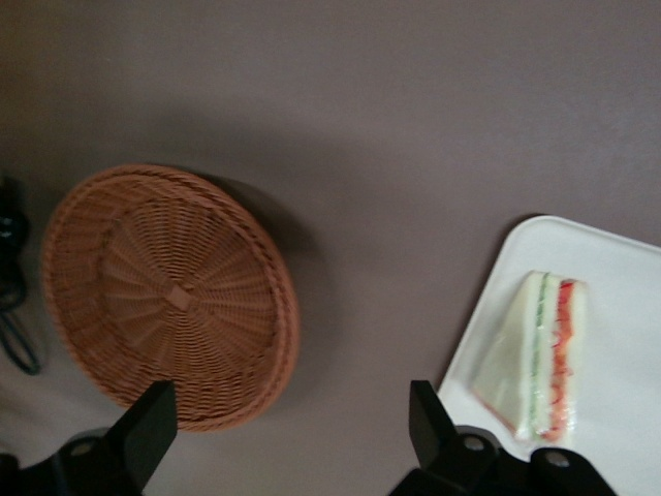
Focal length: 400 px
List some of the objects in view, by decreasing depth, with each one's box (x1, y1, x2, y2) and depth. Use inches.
- brown wicker basket: [42, 164, 300, 431]; 17.5 in
- white tray: [439, 216, 661, 496]; 15.5 in
- sandwich: [472, 272, 587, 446]; 14.0 in

